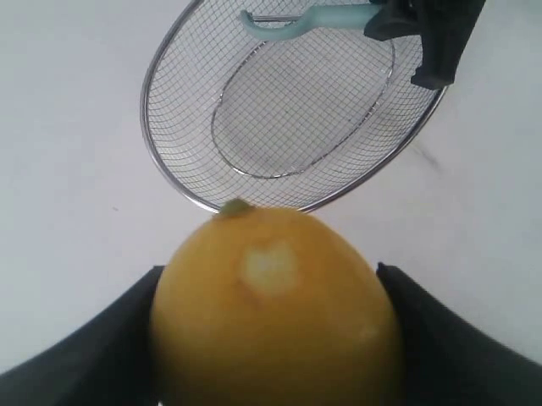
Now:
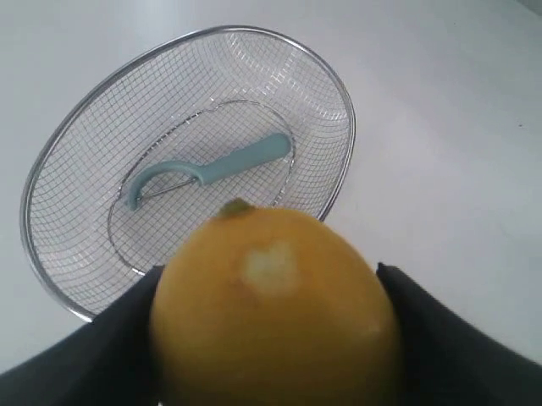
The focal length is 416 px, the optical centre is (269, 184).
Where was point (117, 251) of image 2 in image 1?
[220, 152]
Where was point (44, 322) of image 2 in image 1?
[161, 208]
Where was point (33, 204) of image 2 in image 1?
[150, 103]
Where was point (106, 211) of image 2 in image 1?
[210, 115]
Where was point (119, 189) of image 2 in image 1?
[221, 96]
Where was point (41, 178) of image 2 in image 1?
[155, 80]
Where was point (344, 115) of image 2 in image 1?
hidden
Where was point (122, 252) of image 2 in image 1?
[224, 153]
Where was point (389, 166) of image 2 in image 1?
[498, 78]
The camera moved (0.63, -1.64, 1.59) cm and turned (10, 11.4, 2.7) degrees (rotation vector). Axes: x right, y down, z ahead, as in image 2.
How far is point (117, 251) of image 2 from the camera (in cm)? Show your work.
In image 1: (220, 152)
Lens distortion: small
Corrected for the turn = (220, 152) rotated by (-10, -11.4, -2.7) degrees = (133, 230)
Disparity in y = 230 - 251 = -21 px
Pixels from centre = 230 - 184 = 46 px
Depth = (focal length * move down - pixels from centre * move ahead) / disparity = (416 * (-1.64) - 46 * 1.59) / (-21) = (-682.24 - 73.14) / (-21) = -755.38 / (-21) = 36.0 cm
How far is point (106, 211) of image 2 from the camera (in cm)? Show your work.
In image 1: (210, 115)
Lens distortion: small
Corrected for the turn = (210, 115) rotated by (-10, -11.4, -2.7) degrees = (122, 192)
Disparity in y = 192 - 211 = -19 px
Pixels from centre = 192 - 184 = 8 px
Depth = (focal length * move down - pixels from centre * move ahead) / disparity = (416 * (-1.64) - 8 * 1.59) / (-19) = (-682.24 - 12.72) / (-19) = -694.96 / (-19) = 36.6 cm
